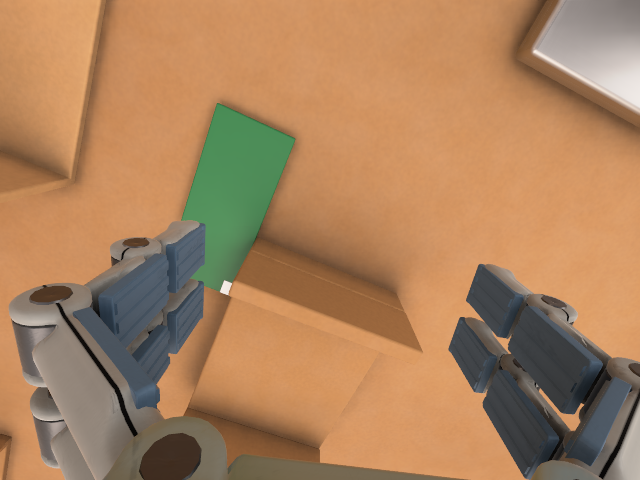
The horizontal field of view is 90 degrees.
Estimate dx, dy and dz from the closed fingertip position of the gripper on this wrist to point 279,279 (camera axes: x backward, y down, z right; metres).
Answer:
(-0.209, 0.021, -0.053)

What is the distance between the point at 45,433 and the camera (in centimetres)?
7.9

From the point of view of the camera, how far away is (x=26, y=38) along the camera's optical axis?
345 millimetres

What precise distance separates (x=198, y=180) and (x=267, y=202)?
9.0cm

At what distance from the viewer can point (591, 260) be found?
0.450 metres

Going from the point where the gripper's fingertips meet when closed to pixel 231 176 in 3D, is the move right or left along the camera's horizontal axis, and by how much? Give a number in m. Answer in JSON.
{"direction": "left", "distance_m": 0.119}

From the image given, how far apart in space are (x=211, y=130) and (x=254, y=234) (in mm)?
139

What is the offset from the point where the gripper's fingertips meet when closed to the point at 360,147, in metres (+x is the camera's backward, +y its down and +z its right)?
(-0.249, -0.139, 0.043)

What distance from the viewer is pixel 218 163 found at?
1.295ft

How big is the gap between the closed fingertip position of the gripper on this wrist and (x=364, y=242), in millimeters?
299

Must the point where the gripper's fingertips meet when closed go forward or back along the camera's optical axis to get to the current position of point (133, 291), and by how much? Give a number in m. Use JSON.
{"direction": "back", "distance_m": 0.061}

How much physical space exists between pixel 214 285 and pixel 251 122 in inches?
9.03

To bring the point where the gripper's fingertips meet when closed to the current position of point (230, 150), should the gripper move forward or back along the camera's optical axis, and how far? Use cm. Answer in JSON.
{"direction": "forward", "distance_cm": 24.3}

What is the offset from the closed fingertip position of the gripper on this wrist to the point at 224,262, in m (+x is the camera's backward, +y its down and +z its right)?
(-0.295, 0.008, -0.140)

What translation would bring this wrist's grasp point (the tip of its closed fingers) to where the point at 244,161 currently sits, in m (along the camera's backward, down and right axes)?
(-0.247, -0.121, -0.101)

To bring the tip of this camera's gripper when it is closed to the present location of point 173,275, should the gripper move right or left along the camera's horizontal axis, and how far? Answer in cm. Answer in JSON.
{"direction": "left", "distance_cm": 6.0}

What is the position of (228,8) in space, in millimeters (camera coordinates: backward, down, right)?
(-345, -251, -99)

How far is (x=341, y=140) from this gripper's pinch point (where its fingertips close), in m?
0.287

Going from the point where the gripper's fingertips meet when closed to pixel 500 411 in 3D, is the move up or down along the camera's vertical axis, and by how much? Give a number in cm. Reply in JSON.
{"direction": "down", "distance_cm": 3.8}

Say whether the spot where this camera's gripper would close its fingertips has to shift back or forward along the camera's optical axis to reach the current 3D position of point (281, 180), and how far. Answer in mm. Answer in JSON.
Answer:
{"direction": "forward", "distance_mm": 263}
